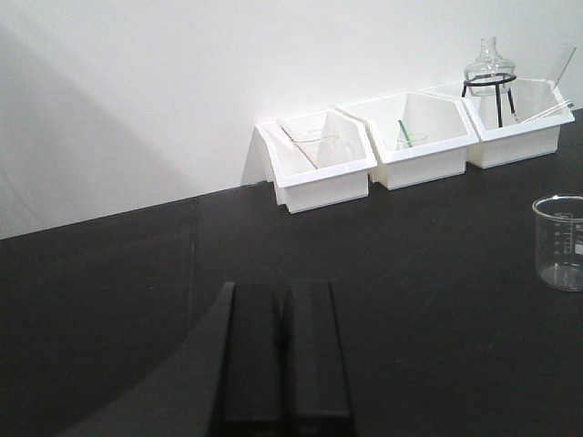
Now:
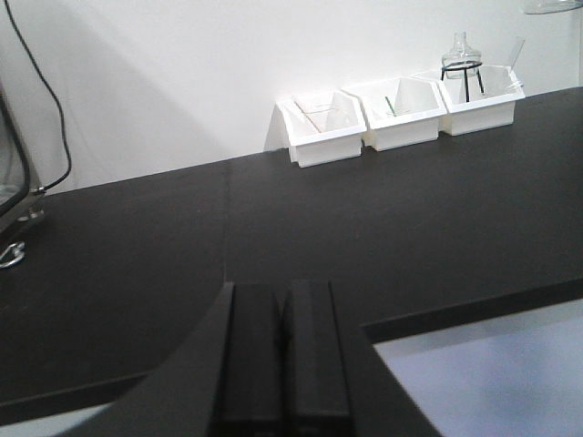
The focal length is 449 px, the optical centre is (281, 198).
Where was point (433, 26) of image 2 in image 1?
[446, 31]
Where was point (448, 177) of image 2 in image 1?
[503, 239]
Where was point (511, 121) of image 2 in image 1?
[554, 149]
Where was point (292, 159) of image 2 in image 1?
[279, 201]
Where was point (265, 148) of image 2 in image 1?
[243, 182]
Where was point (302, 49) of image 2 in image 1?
[287, 59]
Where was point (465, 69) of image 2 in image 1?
[496, 84]
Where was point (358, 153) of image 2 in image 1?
[365, 193]
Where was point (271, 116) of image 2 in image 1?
[250, 140]
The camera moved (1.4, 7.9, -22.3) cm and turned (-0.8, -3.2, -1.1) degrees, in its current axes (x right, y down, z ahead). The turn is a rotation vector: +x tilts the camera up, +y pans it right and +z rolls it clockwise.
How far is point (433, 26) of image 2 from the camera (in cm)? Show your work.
Same point in image 1: (446, 31)
Lens distortion: small
Without the rotation = (446, 31) rotated by (0.8, 3.2, 1.1) degrees = (479, 23)
Disparity in x = 479 - 433 = 46 px
Pixels from centre = 479 - 281 = 198 px
Depth = (focal length * move right - pixels from centre * move ahead) / disparity = (449 * 1.4 - 198 * (-22.3)) / 46 = (628.6 - (-4415.4)) / 46 = 5044 / 46 = 109.7 cm
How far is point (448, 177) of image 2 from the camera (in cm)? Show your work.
Same point in image 1: (503, 239)
Lens distortion: small
Without the rotation = (503, 239) rotated by (0.8, 3.2, 1.1) degrees = (534, 238)
Disparity in x = 534 - 448 = 86 px
Pixels from centre = 534 - 281 = 253 px
Depth = (focal length * move right - pixels from centre * move ahead) / disparity = (449 * 1.4 - 253 * (-22.3)) / 86 = (628.6 - (-5641.9)) / 86 = 6270.5 / 86 = 72.9 cm
